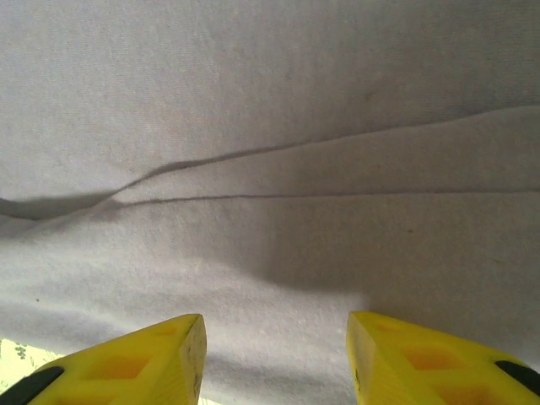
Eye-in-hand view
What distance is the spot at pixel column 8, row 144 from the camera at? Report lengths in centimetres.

Around 14.4 cm.

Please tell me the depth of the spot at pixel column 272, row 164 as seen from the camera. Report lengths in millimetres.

It's roughly 97 mm from the lens.

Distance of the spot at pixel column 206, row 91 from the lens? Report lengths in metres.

0.099 m or so.

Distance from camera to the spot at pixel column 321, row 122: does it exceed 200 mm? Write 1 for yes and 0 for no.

0

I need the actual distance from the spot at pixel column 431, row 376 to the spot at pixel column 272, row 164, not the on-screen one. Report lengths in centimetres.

roughly 6.4 cm

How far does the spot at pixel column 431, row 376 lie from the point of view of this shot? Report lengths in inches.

I'd say 2.3 in.

